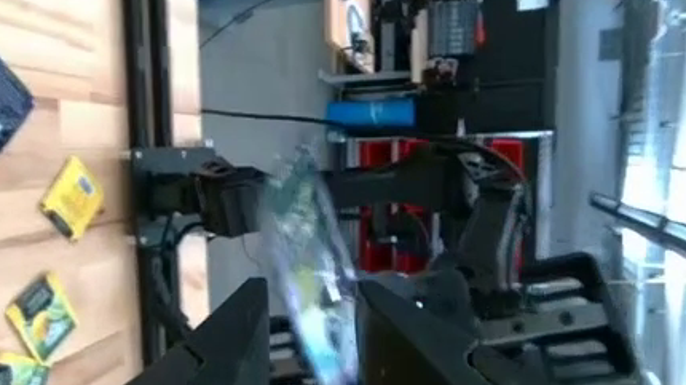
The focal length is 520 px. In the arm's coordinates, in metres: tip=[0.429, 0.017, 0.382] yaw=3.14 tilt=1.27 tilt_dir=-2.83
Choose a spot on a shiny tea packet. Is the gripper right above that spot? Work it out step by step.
Shiny tea packet: at (310, 270)
Going straight down, the gripper lands: left of the picture
Gap right in the picture ≈ 0.021 m
Gap up in the picture ≈ 0.004 m
Picture right, in the arm's axes = (cos(yaw), sin(yaw)) = (cos(3.14), sin(3.14)) = (-1.000, 0.002)
Picture up, in the arm's axes = (-sin(yaw), cos(yaw)) = (-0.002, -1.000)
Move = gap right × picture right + gap up × picture up = 0.021 × (-1.000, 0.002) + 0.004 × (-0.002, -1.000) = (-0.021, -0.004) m
Goal = tip + move = (0.429, 0.017) + (-0.021, -0.004) = (0.408, 0.013) m
Length of the move = √((-0.021)² + (-0.004)²) = 0.021 m
Lined up (within 0.02 m)? 0.021 ≥ 0.02, so no
